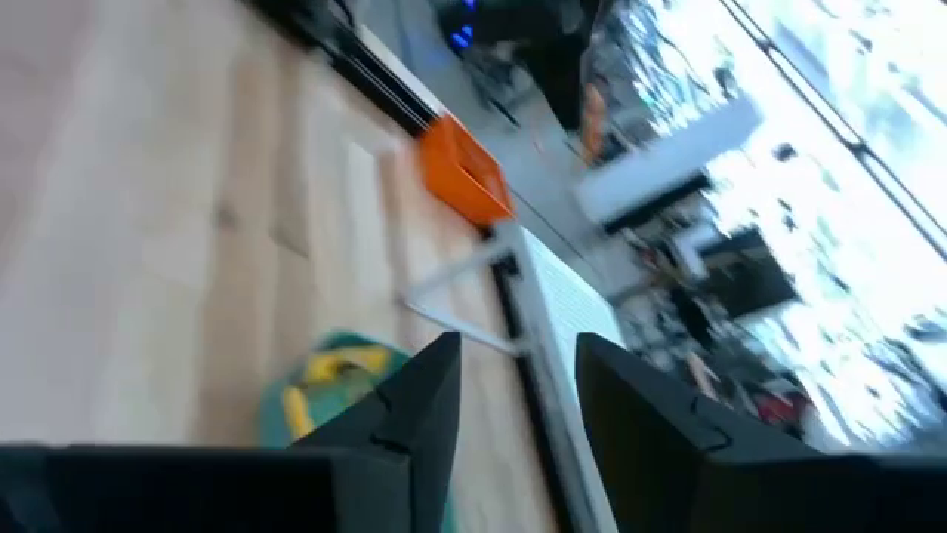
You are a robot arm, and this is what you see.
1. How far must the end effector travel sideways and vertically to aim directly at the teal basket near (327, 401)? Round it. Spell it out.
Nine centimetres left; ten centimetres down
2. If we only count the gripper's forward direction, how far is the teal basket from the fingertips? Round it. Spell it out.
Thirteen centimetres
